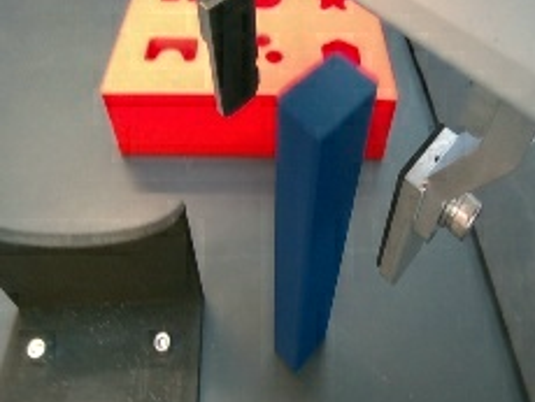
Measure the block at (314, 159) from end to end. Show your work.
Actual size ≈ 14.4 cm
Endpoints: (275, 348), (336, 57)
Size in the image = √((336 − 275)² + (348 − 57)²) = 297 px
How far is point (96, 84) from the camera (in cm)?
35.2
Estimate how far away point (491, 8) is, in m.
0.064
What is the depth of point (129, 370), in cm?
22.1
